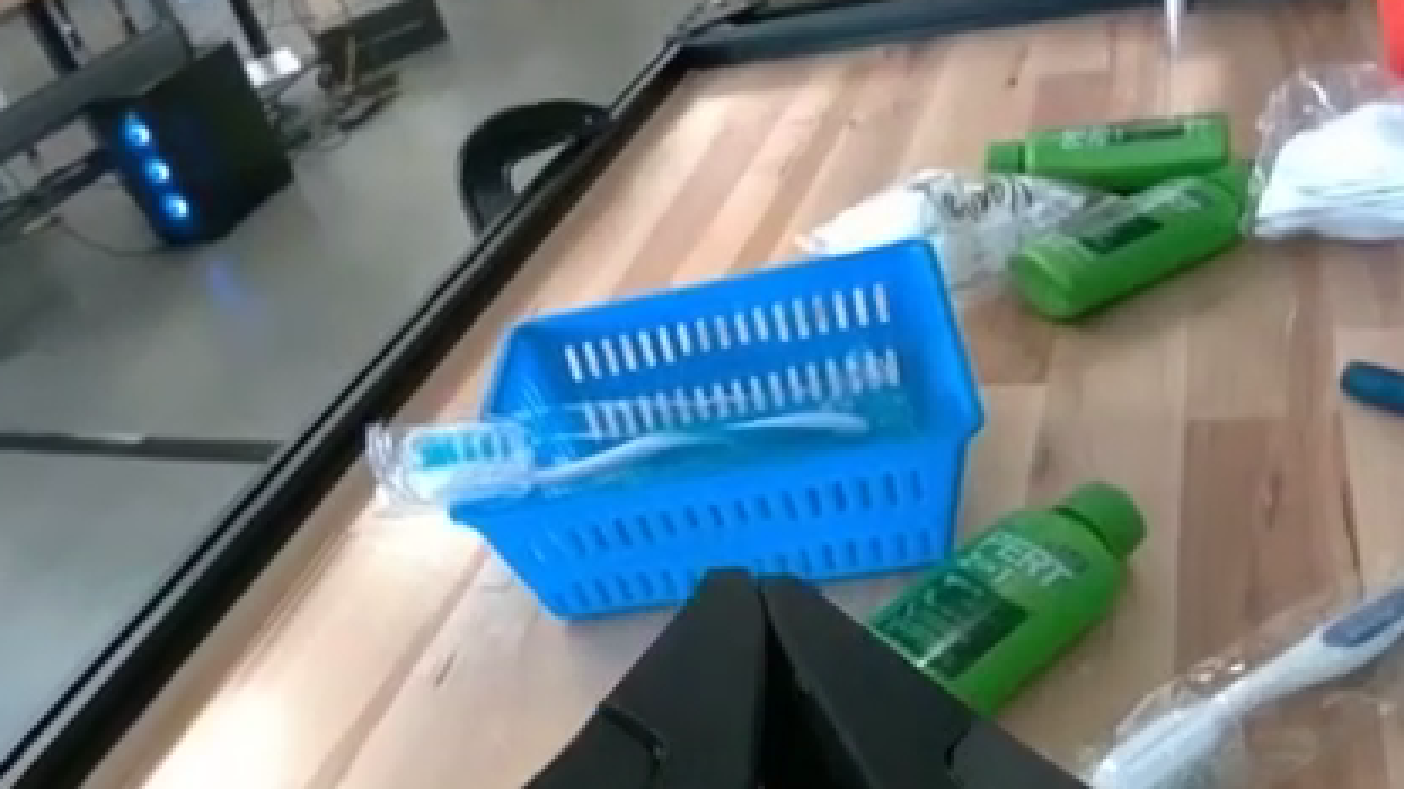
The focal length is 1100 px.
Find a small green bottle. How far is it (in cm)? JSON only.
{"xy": [989, 617], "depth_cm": 27.9}
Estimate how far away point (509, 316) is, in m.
0.546
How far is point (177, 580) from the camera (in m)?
0.414
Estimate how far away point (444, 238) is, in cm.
288.1
